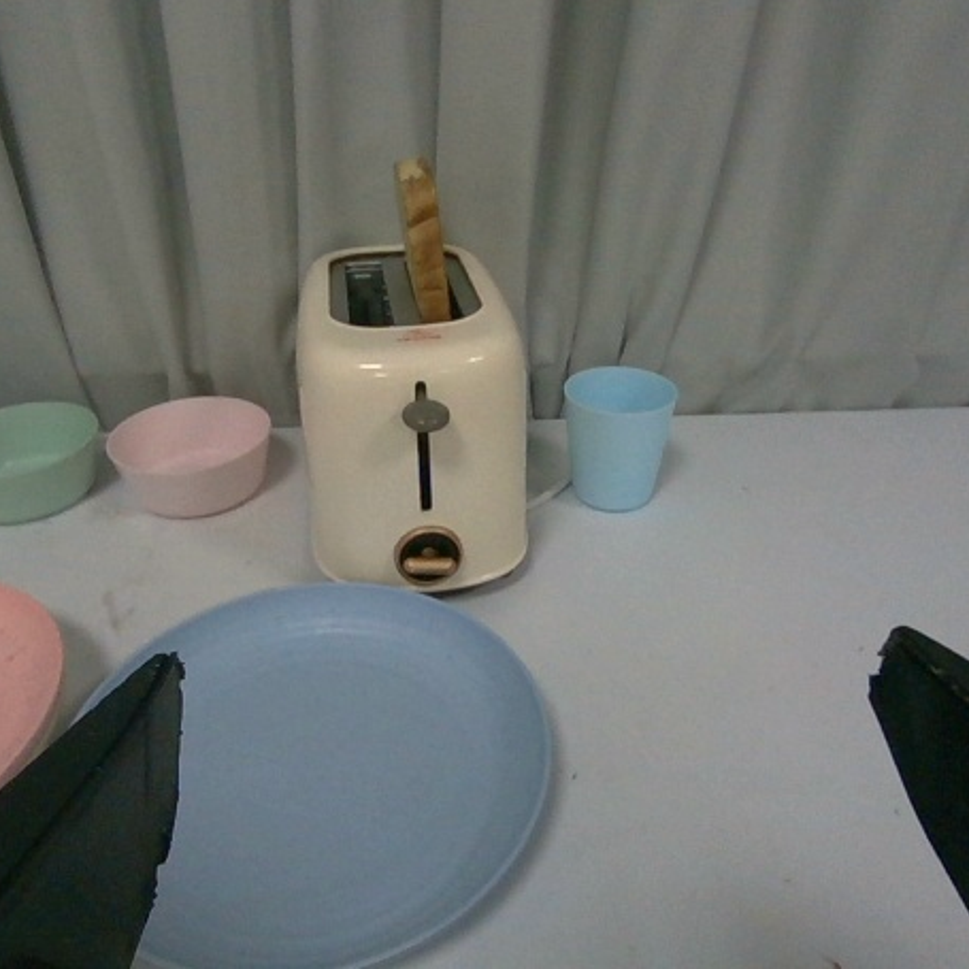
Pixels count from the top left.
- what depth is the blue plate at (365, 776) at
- Roughly 39.9cm from the viewpoint.
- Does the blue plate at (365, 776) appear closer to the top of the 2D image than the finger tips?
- No.
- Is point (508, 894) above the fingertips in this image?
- No.
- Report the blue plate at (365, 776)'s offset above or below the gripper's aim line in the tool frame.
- Move 25.6cm down.
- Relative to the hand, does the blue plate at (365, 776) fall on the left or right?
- Pretty sure it's left.
